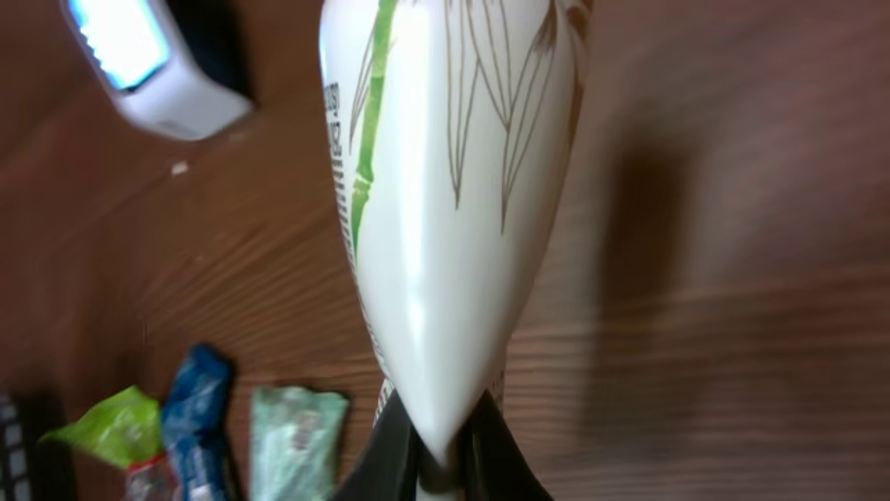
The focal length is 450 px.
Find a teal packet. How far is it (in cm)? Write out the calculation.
Pixel: (298, 415)
Edges: (252, 443), (337, 445)
Size in the image = sqrt((337 - 252)**2 + (445 - 443)**2) = 85 px
Physical size ~ 6.4 cm
Depth = focal length * physical size / size in the image = 450 * 6.4 / 85 = 33.9 cm
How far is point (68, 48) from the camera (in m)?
0.532
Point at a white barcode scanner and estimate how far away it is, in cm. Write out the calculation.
Pixel: (162, 43)
Edges: (95, 70), (245, 70)
Size in the image = 245 - 95 = 150 px
Physical size ~ 11.2 cm
Depth = focal length * physical size / size in the image = 450 * 11.2 / 150 = 33.6 cm
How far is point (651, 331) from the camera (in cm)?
22.4
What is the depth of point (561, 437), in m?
0.250
